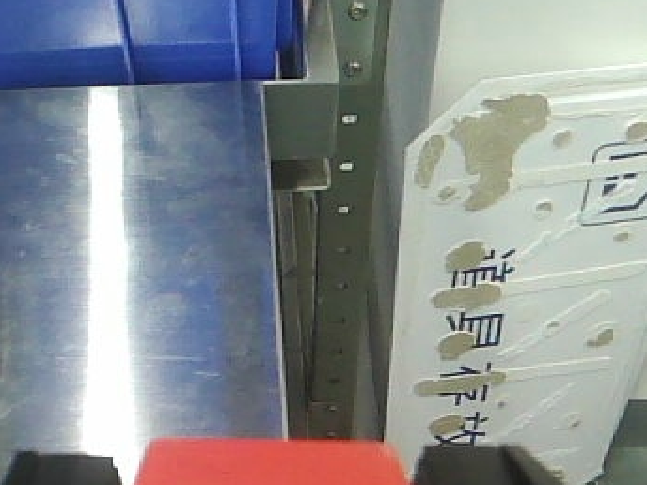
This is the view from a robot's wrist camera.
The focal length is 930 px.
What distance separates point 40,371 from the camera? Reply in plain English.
The z-distance from the camera to point 40,371 is 39.1 centimetres.

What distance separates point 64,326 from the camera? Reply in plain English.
The z-distance from the camera to point 64,326 is 40.9 centimetres.

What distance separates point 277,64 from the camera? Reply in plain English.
The z-distance from the camera to point 277,64 is 57.2 centimetres.

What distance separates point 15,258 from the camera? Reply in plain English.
The z-distance from the camera to point 15,258 is 44.0 centimetres.

